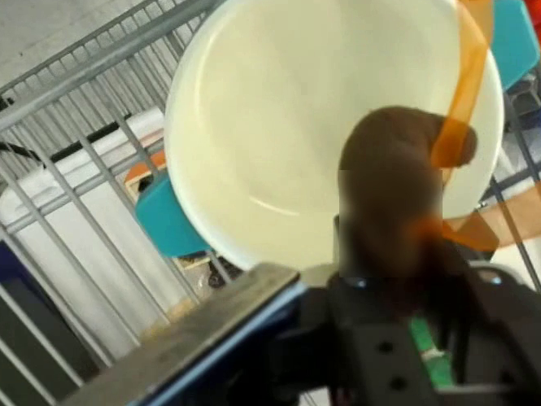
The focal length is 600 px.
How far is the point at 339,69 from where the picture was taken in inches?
9.53

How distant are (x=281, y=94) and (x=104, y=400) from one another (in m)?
0.174

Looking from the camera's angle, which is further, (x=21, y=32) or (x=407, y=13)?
(x=21, y=32)

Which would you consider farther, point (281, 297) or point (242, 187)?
point (242, 187)

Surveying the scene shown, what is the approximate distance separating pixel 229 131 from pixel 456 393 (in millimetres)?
165

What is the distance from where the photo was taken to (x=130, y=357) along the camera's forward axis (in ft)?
0.331

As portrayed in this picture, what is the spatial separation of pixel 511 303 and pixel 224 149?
0.149 meters

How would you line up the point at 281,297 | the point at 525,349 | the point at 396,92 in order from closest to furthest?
the point at 525,349 < the point at 281,297 < the point at 396,92

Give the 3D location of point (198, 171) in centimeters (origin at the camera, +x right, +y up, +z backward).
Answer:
(-2.7, 1.2, -22.9)

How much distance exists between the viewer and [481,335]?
109 mm

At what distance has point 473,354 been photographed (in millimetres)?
114

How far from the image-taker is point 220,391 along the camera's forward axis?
101 mm

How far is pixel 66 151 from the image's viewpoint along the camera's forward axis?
2.502ft

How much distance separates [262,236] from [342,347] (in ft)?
0.460

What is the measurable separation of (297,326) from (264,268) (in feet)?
0.050

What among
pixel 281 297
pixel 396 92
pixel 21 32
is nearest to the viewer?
pixel 281 297

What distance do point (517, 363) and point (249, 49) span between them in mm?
165

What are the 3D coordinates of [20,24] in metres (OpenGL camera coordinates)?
(-0.392, 0.280, -0.947)

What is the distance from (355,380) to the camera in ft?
0.297

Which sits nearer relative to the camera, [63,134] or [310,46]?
[310,46]

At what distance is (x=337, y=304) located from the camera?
0.120 m

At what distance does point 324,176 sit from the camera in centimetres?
26.2

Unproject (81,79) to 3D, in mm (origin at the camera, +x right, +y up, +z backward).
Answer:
(-91, 60, -290)
